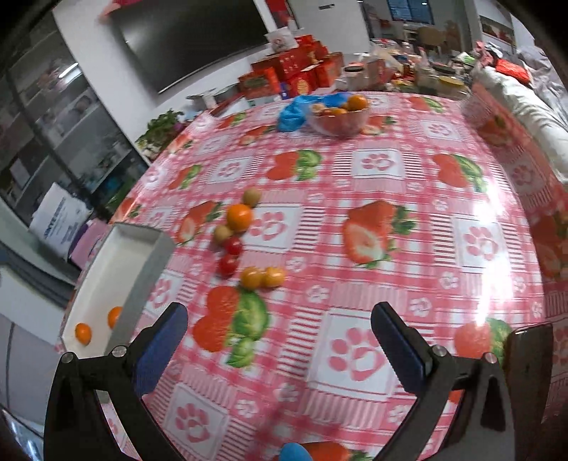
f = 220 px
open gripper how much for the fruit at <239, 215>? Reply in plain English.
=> I'd estimate 3.2 cm.
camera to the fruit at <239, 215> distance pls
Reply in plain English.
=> Roughly 25.7 cm from the viewpoint.
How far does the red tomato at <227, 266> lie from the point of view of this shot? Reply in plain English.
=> Approximately 23.4 cm.
